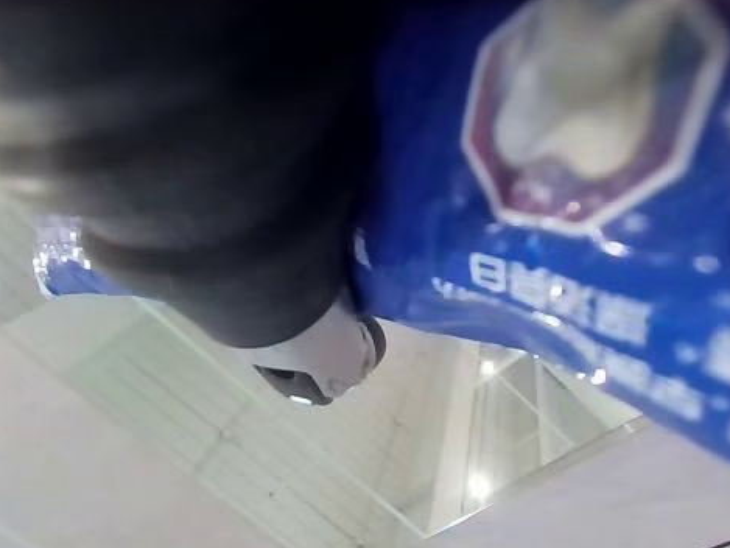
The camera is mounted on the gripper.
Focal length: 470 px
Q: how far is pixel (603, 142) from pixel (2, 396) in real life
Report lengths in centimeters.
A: Straight line: 98.6 centimeters.
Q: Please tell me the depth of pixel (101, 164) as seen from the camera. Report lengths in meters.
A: I'd say 0.062 meters.
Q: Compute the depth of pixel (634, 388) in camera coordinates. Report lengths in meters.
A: The depth is 0.052 meters.
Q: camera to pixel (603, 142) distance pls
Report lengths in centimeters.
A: Approximately 6.7 centimeters.
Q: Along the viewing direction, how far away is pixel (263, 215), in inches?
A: Approximately 2.8 inches.
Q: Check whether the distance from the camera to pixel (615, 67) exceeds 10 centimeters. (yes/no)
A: no
